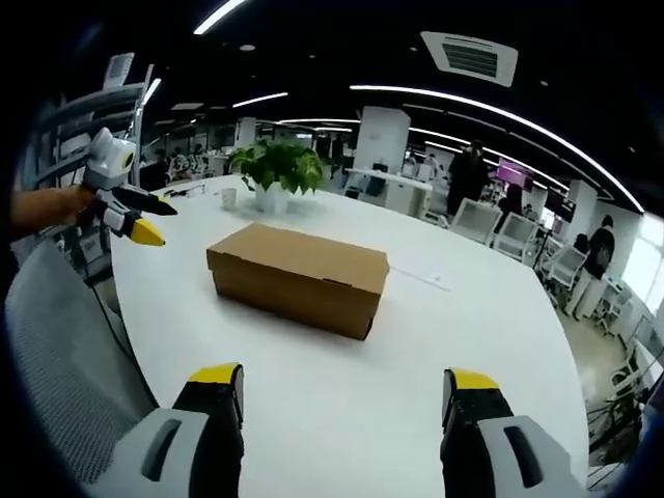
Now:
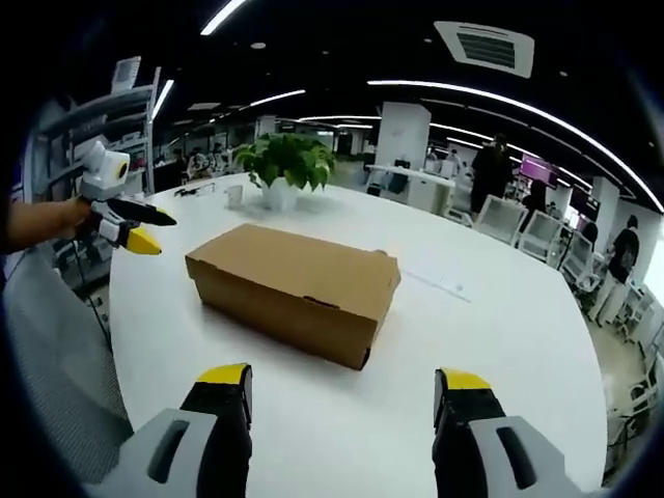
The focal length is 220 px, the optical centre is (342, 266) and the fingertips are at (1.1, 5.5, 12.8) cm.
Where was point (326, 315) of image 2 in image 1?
[338, 294]
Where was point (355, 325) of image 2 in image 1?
[361, 301]
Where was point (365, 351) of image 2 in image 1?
[369, 321]
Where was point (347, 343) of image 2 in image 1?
[352, 317]
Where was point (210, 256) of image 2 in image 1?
[232, 249]
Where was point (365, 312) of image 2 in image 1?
[371, 289]
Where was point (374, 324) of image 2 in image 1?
[377, 297]
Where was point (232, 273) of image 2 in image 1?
[259, 263]
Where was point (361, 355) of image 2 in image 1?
[365, 325]
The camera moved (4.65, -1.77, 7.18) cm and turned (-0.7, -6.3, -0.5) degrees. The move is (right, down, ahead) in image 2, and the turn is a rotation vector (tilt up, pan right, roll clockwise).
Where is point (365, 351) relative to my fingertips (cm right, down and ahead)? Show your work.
In image 1: (369, 321)
Lens distortion: too large to triangulate
Estimated depth ≈ 23.8 cm
Right of the camera ≈ 2.7 cm
Down from the camera ≈ 9.7 cm
Offset = (right, down, depth) − fingertips = (2.7, 9.7, 23.8) − (1.1, 5.5, 12.8) = (1.6, 4.2, 11.0) cm
Between the fingers? no
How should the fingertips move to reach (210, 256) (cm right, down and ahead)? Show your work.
In image 1: (232, 249)
Lens distortion: too large to triangulate
Estimated depth ≈ 27.9 cm
Right of the camera ≈ -19.2 cm
Down from the camera ≈ -1.5 cm
Offset = (right, down, depth) − fingertips = (-19.2, -1.5, 27.9) − (1.1, 5.5, 12.8) = (-20.3, -7.0, 15.1) cm
Between the fingers? no
